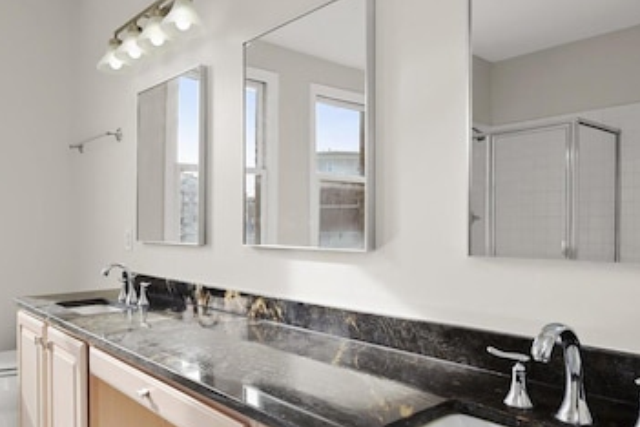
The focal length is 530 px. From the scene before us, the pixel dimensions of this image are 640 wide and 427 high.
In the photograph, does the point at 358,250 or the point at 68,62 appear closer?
the point at 358,250

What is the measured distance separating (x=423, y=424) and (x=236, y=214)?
4.11ft

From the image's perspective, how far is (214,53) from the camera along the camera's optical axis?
2235 mm

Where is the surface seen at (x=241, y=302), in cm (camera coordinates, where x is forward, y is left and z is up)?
(207, 31, -35)

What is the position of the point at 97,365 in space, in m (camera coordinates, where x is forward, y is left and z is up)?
(1.76, 0.77, -0.52)

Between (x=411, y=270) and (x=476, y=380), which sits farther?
(x=411, y=270)

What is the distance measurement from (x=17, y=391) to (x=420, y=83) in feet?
8.34

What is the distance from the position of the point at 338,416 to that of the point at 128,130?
230 cm

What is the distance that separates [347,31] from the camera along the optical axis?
165 centimetres

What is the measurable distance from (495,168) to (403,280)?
402 millimetres

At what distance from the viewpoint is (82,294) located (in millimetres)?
2734

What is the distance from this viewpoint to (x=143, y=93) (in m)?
2.69

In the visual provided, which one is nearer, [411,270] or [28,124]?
[411,270]

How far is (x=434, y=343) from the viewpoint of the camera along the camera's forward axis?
1.43 metres

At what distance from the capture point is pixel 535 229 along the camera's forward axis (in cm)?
126

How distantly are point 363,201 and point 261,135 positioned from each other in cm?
57

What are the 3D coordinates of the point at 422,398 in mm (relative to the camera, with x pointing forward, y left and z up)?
(1136, -208, -386)

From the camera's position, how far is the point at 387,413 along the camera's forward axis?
3.47ft

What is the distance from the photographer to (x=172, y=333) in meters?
1.79

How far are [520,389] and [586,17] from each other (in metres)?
0.80

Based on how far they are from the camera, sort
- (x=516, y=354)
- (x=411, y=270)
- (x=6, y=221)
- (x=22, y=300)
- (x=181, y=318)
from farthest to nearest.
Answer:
(x=6, y=221) > (x=22, y=300) > (x=181, y=318) > (x=411, y=270) > (x=516, y=354)

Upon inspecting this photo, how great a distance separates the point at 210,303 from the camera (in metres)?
2.21

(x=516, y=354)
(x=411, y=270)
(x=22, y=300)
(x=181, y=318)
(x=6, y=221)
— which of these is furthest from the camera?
(x=6, y=221)
